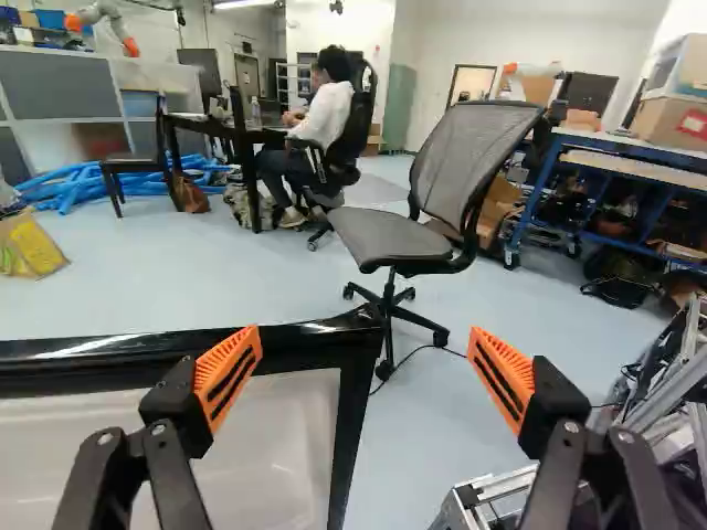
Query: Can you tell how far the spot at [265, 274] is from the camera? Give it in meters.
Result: I'd estimate 1.72 metres.
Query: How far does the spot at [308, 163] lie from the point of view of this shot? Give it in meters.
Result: 1.87 metres.
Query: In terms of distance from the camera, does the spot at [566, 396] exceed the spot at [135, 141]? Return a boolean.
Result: False
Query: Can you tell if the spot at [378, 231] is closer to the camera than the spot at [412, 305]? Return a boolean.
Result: True
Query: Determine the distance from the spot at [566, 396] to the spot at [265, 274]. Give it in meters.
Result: They're about 1.77 metres apart.
